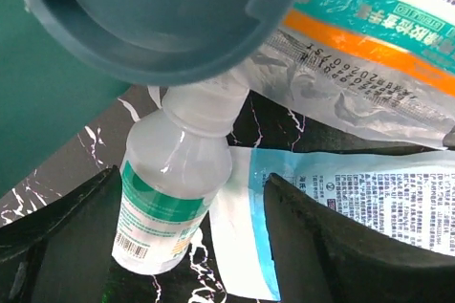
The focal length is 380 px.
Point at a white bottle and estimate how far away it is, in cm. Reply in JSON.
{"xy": [177, 162], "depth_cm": 14.2}
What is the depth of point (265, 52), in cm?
13.7
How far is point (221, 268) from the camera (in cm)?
20.3
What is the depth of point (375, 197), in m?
0.150
